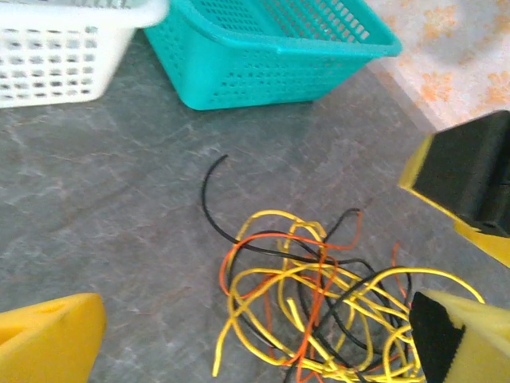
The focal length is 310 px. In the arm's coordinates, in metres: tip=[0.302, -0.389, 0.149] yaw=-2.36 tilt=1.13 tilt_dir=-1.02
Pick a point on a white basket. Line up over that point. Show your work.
White basket: at (62, 47)
Going straight down, the gripper lands at: (166, 363)
Gap right in the image ~ -0.105 m
Gap up in the image ~ 0.159 m
Image right, in the arm's axes = (cos(yaw), sin(yaw)) = (cos(-2.36), sin(-2.36)) = (-0.710, -0.704)
Image up, in the arm's axes = (-sin(yaw), cos(yaw)) = (0.704, -0.710)
Move = gap right * image right + gap up * image up = -0.105 * (-0.710, -0.704) + 0.159 * (0.704, -0.710) = (0.186, -0.039) m
Target = tip + move = (0.302, -0.389) + (0.186, -0.039) = (0.488, -0.428) m
Length of the move = sqrt(0.186**2 + (-0.039)**2) = 0.190 m
Already lined up (within 0.02 m)? 0.190 >= 0.02, so no
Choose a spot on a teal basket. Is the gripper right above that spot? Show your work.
Teal basket: at (229, 53)
Going straight down, the gripper lands at: (166, 363)
Gap right in the image ~ -0.004 m
Gap up in the image ~ 0.187 m
Image right, in the arm's axes = (cos(yaw), sin(yaw)) = (cos(-2.36), sin(-2.36)) = (-0.710, -0.704)
Image up, in the arm's axes = (-sin(yaw), cos(yaw)) = (0.704, -0.710)
Move = gap right * image right + gap up * image up = -0.004 * (-0.710, -0.704) + 0.187 * (0.704, -0.710) = (0.134, -0.130) m
Target = tip + move = (0.302, -0.389) + (0.134, -0.130) = (0.436, -0.519) m
Length of the move = sqrt(0.134**2 + (-0.130)**2) = 0.187 m
Lined up (within 0.02 m)? 0.187 >= 0.02, so no
